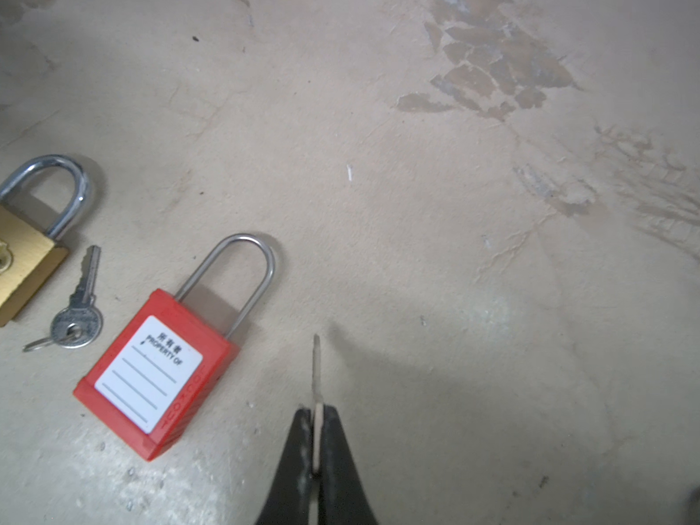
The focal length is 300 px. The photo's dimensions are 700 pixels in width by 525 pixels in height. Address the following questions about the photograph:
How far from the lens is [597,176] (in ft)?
0.612

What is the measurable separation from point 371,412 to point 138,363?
9.5 cm

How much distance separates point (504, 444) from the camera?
5.43 inches

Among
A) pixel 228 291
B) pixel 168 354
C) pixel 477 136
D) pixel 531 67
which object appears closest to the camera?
pixel 168 354

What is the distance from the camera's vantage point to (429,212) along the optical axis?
0.163 metres

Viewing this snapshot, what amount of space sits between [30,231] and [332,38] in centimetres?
18.8

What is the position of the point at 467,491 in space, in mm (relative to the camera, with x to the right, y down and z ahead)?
(47, 88, 130)

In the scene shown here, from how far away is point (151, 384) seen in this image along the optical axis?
0.102m

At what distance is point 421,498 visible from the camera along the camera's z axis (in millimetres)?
126

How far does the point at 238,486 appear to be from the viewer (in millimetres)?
115

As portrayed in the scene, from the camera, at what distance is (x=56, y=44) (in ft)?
0.512

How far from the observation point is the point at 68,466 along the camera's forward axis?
10.6 centimetres

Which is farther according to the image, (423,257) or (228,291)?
(423,257)

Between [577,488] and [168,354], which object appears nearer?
[168,354]

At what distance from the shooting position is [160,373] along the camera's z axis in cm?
10.3

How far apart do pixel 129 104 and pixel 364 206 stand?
14.1 centimetres

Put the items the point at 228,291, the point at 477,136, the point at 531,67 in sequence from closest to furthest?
the point at 228,291 < the point at 477,136 < the point at 531,67

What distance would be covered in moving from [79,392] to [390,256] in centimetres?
13.8

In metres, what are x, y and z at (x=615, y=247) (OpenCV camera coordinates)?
(0.138, -0.007, 0.175)

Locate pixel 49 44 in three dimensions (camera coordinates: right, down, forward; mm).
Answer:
(-177, -121, 155)

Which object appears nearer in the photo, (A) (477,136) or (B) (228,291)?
(B) (228,291)

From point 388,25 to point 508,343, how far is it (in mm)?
192

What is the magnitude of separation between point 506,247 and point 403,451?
0.106 m
